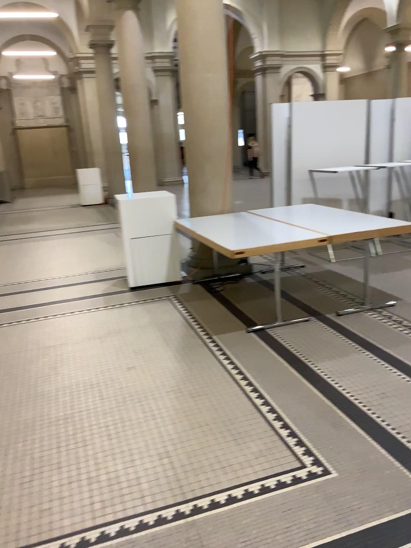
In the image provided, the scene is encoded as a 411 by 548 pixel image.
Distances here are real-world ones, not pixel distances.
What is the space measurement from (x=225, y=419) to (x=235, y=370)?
0.56 m

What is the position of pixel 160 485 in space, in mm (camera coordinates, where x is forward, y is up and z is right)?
(2113, -1010, -204)

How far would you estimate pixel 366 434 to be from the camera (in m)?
2.37

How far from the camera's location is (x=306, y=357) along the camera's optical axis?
10.5 feet

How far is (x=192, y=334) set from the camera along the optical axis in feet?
12.3

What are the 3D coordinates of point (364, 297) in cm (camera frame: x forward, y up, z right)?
(430, -28, 150)

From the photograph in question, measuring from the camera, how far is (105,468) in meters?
2.25

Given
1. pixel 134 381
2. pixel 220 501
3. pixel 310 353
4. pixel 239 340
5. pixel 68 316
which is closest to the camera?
pixel 220 501

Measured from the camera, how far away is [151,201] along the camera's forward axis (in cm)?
491

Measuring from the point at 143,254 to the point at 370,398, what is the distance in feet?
9.48

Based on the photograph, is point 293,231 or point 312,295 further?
point 312,295

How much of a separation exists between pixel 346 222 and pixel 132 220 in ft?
7.17

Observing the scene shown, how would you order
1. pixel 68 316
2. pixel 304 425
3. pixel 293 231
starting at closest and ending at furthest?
pixel 304 425
pixel 293 231
pixel 68 316

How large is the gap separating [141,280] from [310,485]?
10.4ft

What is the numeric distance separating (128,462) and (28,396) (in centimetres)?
102

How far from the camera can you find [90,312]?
4363 millimetres

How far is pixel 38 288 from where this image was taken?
495 cm

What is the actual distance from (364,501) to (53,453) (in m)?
1.53

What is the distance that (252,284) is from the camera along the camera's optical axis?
4809mm

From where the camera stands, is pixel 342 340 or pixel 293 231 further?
pixel 293 231

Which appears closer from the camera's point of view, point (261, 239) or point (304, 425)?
point (304, 425)

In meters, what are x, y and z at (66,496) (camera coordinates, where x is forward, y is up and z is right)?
(2.09, -1.05, -0.63)

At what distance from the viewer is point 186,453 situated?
7.61ft
